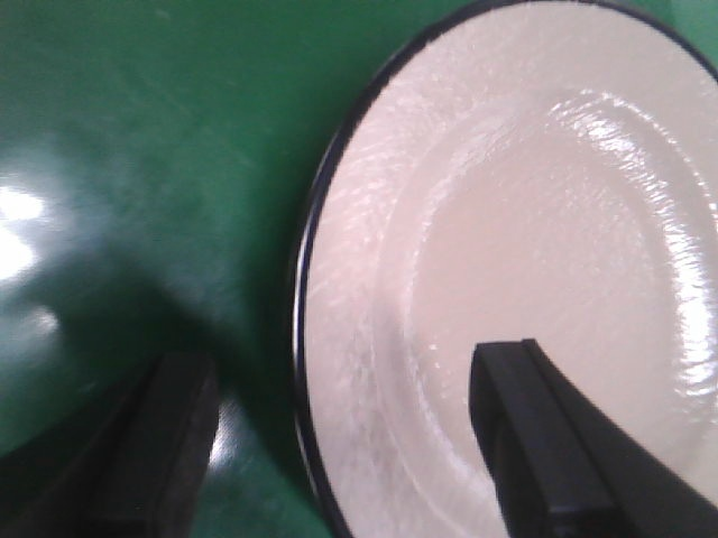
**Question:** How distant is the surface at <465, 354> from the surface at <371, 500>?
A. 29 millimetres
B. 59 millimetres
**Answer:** B.

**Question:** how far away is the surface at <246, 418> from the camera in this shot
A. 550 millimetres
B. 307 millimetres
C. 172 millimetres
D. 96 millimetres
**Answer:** C.

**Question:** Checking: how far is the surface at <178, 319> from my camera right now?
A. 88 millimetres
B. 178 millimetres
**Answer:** B.

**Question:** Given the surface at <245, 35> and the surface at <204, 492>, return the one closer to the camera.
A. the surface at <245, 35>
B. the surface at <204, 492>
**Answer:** B.

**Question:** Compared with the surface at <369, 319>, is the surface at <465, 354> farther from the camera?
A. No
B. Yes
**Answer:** B.

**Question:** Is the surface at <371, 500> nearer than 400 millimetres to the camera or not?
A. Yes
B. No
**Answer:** A.

